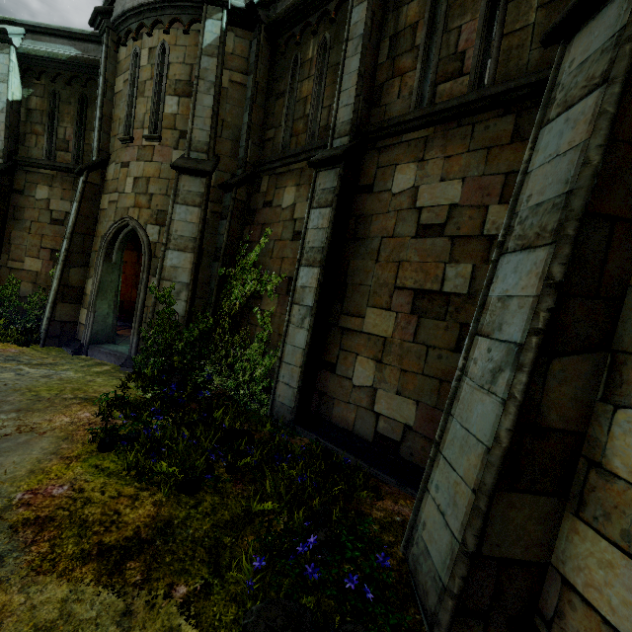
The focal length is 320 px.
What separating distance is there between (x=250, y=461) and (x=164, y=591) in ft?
6.39

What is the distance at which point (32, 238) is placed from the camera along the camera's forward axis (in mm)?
11148

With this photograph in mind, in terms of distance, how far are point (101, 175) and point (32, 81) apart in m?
5.40

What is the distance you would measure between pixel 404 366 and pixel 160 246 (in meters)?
7.17

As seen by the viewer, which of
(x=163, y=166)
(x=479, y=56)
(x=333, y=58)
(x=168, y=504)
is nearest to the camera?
(x=168, y=504)

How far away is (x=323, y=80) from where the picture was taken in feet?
23.5

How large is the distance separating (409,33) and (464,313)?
5.28m

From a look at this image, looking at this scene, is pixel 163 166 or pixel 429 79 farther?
pixel 163 166

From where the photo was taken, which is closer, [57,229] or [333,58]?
[333,58]

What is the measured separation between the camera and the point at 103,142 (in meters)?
9.53

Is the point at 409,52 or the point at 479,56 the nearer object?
the point at 479,56

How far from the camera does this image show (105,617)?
2.29 meters

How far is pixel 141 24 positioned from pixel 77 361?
9.40m

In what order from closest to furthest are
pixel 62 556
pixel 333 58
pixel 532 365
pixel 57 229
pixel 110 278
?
1. pixel 532 365
2. pixel 62 556
3. pixel 333 58
4. pixel 110 278
5. pixel 57 229

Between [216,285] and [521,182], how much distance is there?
702 cm

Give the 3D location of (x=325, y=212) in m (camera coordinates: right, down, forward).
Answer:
(0.18, -1.95, 5.96)

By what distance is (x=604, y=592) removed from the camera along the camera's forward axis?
2100 millimetres

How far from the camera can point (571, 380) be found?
2.37 m

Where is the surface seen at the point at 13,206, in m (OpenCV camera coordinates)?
(-10.68, -3.85, 11.15)

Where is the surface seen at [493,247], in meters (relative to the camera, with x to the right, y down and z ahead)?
(2.48, -0.96, 4.42)

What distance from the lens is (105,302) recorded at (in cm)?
938

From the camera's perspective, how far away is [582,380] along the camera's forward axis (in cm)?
237

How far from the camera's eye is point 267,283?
7566 millimetres
